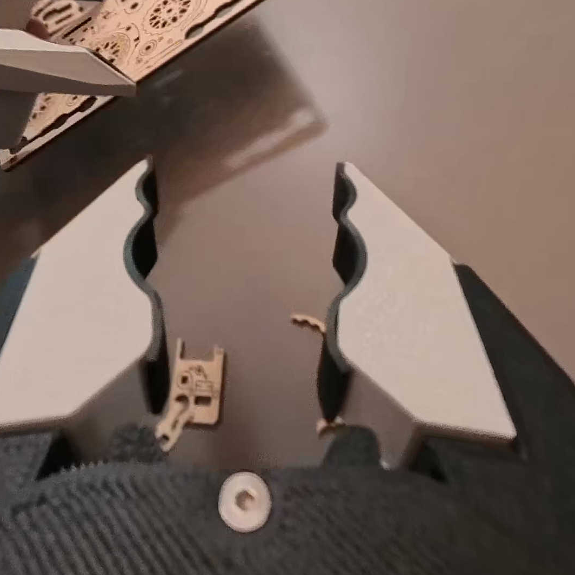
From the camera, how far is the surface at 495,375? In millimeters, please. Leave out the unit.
76
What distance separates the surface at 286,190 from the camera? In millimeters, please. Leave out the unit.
207
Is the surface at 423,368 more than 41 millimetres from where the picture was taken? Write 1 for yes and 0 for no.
1
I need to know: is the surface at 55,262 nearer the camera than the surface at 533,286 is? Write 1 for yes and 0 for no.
1
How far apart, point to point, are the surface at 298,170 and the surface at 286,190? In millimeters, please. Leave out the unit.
12
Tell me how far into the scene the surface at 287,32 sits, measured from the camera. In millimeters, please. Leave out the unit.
229
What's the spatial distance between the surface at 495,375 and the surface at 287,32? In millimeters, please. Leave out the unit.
225
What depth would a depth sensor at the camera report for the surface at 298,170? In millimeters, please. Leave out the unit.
208
